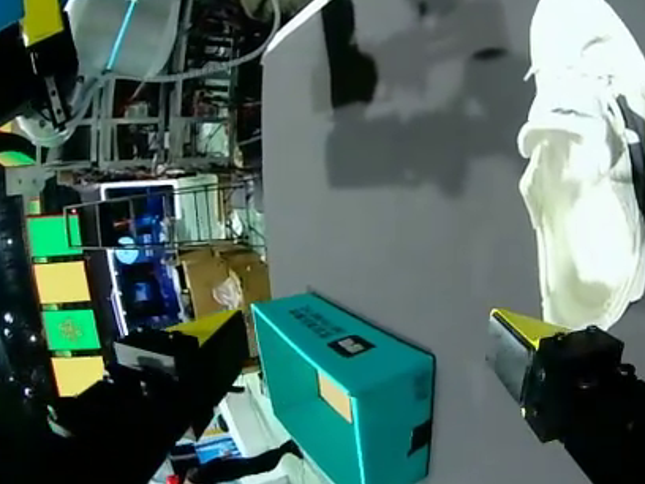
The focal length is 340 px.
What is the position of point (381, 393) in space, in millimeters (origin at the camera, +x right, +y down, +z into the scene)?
(68, 197, 398)

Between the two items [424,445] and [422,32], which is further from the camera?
[424,445]

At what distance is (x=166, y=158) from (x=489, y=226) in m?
2.207

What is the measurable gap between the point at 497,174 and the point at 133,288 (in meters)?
6.423

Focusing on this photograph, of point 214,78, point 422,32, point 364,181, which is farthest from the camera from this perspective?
point 214,78

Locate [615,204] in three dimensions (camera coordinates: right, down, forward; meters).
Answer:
(0.183, -0.016, 0.151)

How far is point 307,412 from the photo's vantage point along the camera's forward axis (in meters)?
0.736

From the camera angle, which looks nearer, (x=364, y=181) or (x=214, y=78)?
(x=364, y=181)

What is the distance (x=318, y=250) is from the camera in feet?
2.261

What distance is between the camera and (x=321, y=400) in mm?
774

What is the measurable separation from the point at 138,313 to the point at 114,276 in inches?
31.73

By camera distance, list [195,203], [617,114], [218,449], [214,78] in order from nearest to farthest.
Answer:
[617,114] < [214,78] < [195,203] < [218,449]

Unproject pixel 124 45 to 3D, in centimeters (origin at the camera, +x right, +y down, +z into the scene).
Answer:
(-25.4, -21.9, 30.1)

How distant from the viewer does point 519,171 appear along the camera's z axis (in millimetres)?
293

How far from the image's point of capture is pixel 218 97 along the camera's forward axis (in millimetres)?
2245

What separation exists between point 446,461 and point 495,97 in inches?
21.76

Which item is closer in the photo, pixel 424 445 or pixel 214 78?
pixel 424 445

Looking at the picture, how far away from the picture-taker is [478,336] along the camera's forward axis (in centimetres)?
37.1

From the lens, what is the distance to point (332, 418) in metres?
0.705

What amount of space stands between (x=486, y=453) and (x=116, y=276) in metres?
6.356

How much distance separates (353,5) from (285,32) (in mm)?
315

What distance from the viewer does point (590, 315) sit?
168 millimetres

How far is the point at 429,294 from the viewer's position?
17.23 inches
